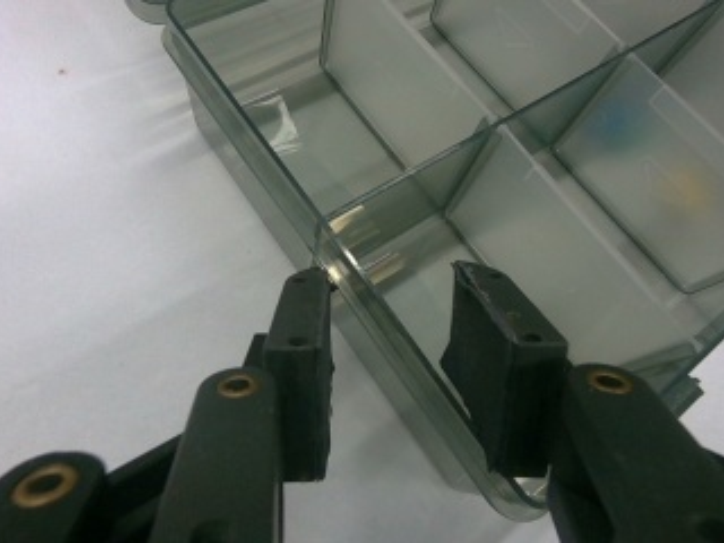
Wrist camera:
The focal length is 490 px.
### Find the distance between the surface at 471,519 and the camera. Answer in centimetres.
Approximately 11.7 centimetres.

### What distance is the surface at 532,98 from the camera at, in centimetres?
Approximately 16.0 centimetres.

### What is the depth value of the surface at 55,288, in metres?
Approximately 0.121 metres.

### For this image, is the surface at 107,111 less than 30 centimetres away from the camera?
Yes.

